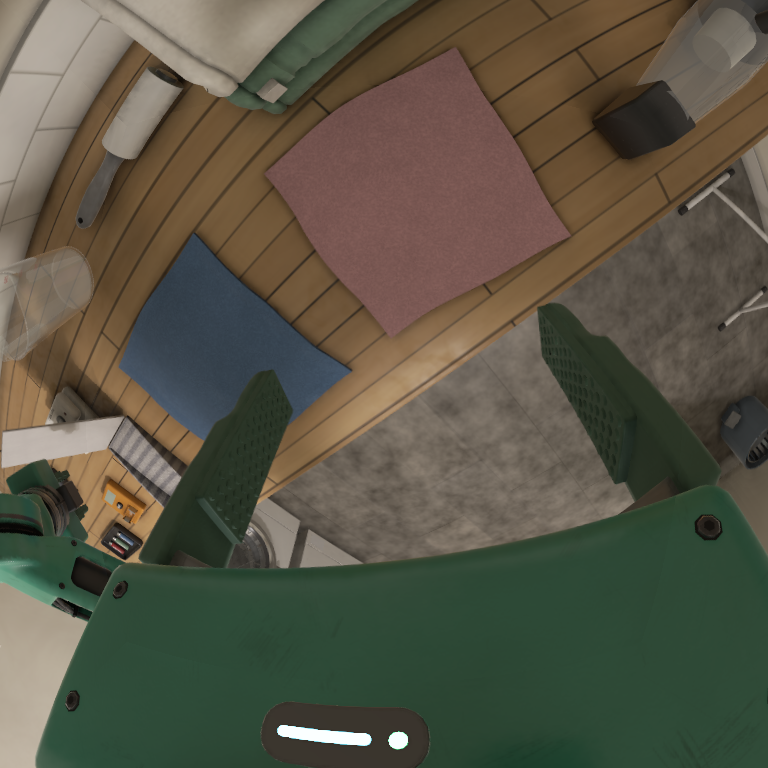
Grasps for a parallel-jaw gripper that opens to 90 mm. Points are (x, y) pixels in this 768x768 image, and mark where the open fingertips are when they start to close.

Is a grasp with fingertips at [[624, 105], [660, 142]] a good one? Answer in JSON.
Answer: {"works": false, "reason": "too_narrow"}

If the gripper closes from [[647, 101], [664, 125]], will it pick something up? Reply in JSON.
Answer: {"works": false, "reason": "too_narrow"}

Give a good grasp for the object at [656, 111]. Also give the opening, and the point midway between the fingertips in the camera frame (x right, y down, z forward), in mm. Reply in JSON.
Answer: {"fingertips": [[620, 90], [669, 151]], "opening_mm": 82, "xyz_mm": [261, -261, 250]}

